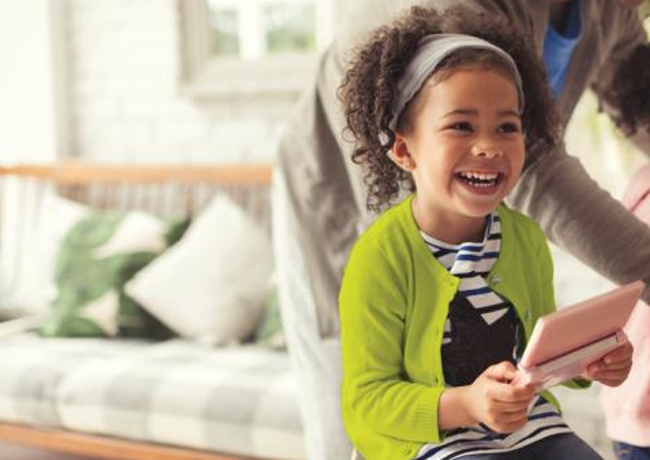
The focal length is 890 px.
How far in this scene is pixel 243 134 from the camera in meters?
3.35

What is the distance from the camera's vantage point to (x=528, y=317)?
102 cm

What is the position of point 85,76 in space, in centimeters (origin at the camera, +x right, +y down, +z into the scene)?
(-98, -62, 363)

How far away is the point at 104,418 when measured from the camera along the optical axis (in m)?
2.58

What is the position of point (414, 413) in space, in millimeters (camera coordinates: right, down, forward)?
(94, 191, 929)

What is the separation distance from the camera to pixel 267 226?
314cm

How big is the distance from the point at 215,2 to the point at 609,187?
1599mm

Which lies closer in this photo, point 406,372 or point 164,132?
point 406,372

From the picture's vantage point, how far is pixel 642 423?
1.34 meters

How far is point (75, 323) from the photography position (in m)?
3.03

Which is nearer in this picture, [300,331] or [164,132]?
[300,331]

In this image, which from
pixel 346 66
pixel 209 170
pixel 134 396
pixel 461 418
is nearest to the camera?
pixel 461 418

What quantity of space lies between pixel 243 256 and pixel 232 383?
576mm

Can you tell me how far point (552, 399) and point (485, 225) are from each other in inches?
8.9

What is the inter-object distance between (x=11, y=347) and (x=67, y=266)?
0.35 m

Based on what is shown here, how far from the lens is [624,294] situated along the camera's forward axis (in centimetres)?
84

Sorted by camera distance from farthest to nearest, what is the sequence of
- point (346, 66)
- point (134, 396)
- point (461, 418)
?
point (134, 396) > point (346, 66) > point (461, 418)

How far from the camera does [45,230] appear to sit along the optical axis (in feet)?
10.9

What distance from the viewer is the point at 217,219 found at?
9.88 feet

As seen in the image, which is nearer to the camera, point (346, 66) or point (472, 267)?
point (472, 267)

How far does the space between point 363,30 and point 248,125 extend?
204 centimetres

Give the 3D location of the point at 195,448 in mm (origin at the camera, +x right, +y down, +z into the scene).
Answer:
(-360, 609, 2511)

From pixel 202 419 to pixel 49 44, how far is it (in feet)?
6.05
